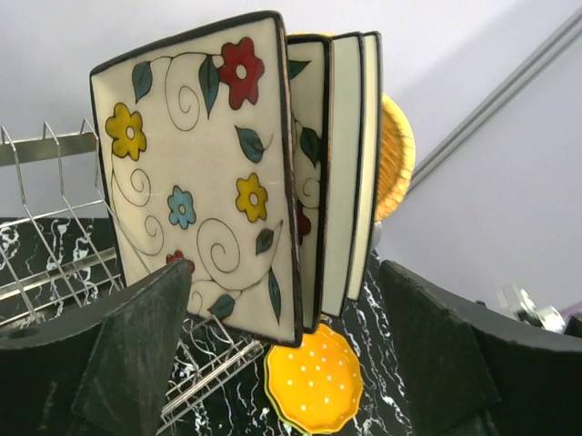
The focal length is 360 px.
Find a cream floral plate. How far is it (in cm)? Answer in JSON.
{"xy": [193, 108], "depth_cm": 25.6}
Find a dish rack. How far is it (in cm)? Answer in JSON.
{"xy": [196, 377], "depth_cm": 58.8}
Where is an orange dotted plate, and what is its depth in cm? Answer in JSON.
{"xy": [314, 386], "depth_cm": 65.6}
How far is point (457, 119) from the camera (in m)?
0.790
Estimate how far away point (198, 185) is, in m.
0.272
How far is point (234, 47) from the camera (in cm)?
21.6
